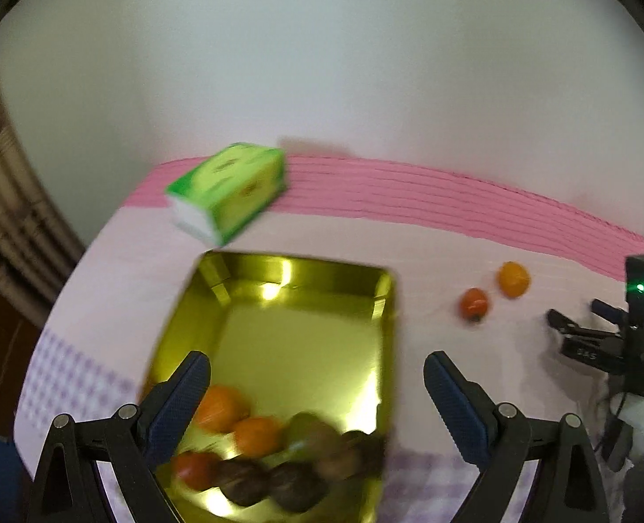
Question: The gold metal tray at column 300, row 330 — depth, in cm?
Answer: 23.2 centimetres

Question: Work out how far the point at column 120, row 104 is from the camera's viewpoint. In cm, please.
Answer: 36.2 centimetres

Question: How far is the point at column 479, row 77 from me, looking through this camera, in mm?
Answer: 269 millimetres

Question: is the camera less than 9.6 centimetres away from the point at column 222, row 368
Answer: no

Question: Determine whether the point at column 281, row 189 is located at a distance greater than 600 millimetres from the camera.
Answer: no

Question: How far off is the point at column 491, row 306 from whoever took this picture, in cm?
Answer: 24.1 centimetres

